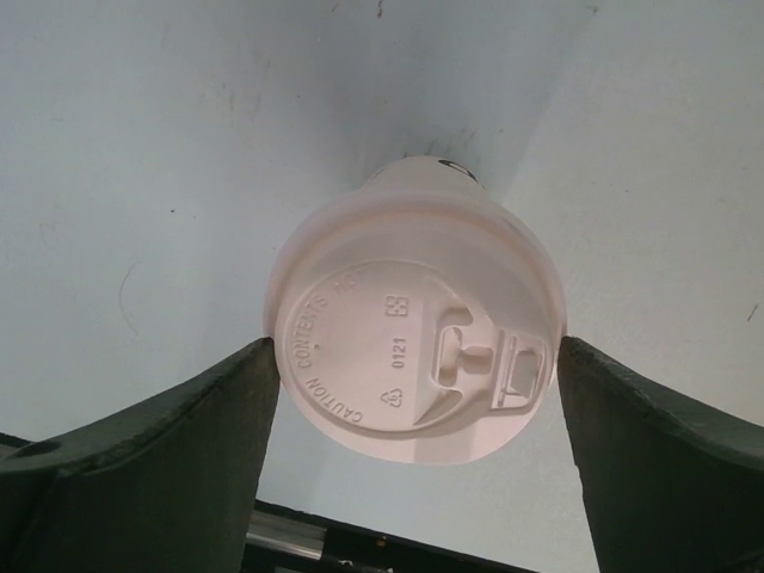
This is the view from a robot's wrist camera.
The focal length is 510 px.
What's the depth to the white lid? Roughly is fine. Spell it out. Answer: Fourteen centimetres
